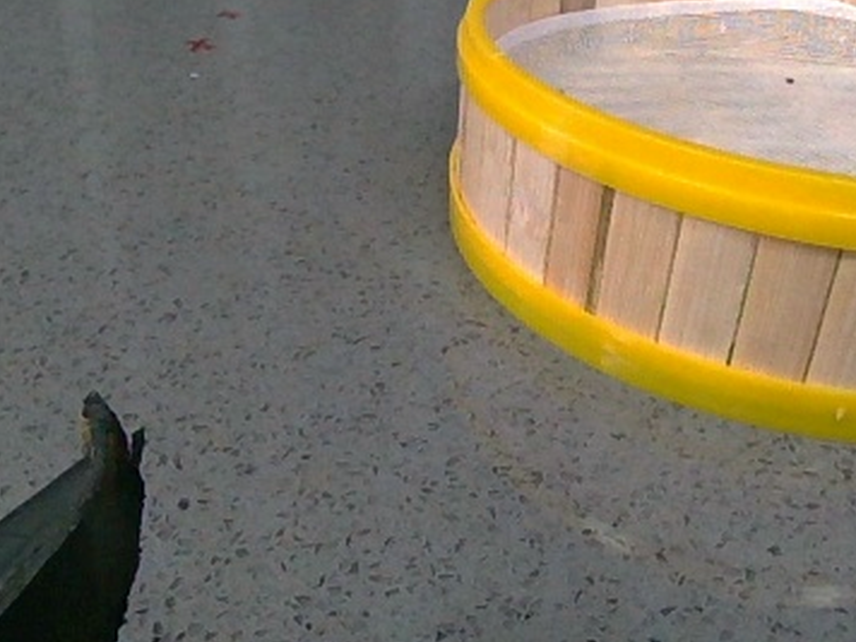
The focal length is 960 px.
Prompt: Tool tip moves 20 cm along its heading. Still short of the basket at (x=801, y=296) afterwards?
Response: No

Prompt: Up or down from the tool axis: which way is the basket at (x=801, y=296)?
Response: Down

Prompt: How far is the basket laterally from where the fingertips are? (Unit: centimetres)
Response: Right by 7.0 cm

